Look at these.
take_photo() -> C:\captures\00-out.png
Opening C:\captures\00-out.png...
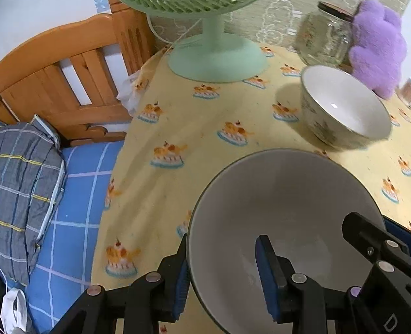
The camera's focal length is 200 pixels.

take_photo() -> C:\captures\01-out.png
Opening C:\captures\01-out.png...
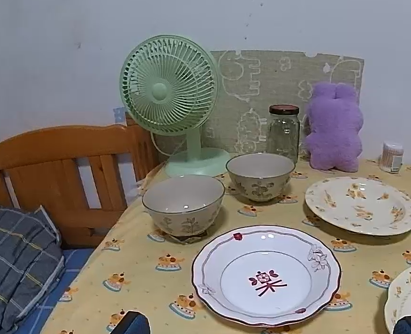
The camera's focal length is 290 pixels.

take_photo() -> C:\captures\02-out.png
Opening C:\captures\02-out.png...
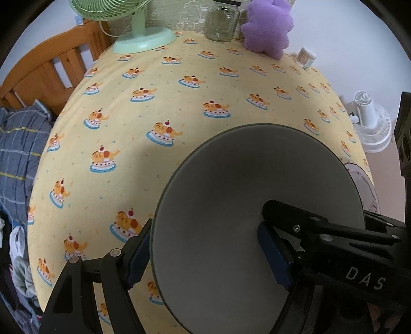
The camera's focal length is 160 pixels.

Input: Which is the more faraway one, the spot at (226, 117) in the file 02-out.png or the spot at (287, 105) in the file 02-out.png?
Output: spot at (287, 105) in the file 02-out.png
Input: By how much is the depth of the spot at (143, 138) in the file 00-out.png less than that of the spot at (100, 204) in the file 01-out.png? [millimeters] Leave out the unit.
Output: 725
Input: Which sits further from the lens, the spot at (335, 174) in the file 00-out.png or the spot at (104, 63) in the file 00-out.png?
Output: spot at (104, 63) in the file 00-out.png
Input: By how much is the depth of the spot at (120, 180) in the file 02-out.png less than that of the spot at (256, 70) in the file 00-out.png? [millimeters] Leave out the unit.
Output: 137
